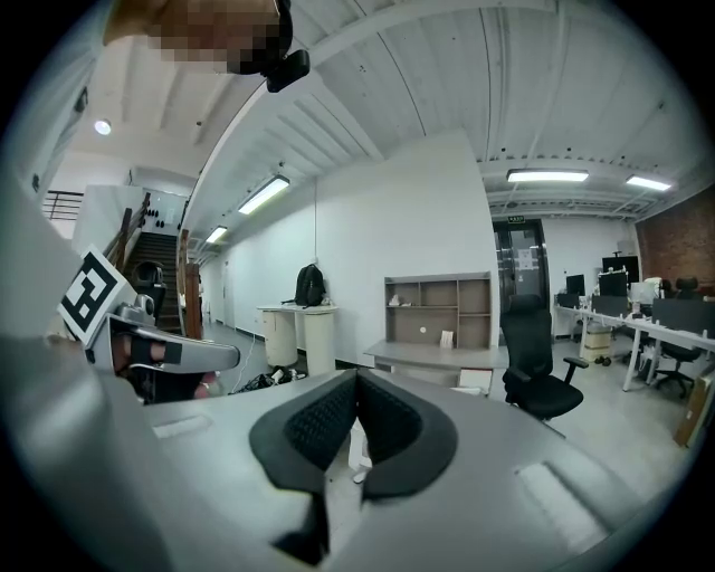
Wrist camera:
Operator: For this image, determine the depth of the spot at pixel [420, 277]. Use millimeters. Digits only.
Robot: 1448
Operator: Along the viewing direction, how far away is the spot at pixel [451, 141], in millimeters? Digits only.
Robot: 1273
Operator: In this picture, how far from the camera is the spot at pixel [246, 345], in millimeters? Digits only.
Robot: 2516
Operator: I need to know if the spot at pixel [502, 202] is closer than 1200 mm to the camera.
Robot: Nope.
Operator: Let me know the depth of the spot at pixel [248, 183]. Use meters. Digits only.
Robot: 2.110
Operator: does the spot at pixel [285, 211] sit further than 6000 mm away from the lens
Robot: Nope.
